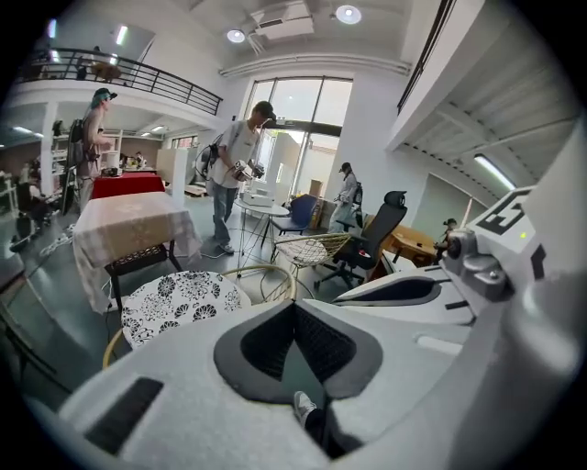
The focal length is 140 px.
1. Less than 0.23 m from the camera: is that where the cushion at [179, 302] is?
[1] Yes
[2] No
[2]
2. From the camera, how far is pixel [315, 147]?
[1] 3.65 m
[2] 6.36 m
[1]
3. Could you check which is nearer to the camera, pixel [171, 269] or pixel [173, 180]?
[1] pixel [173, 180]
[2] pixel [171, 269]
[2]
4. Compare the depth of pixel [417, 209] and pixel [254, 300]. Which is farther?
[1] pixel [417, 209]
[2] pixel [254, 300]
[1]
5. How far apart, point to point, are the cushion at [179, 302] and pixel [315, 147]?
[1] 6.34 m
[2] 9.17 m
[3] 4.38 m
[3]
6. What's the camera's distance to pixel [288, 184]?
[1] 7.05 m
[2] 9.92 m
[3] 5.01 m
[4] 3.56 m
[4]
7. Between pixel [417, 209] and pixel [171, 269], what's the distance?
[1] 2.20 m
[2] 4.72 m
[2]
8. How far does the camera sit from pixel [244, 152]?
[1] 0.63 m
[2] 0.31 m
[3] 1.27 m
[3]
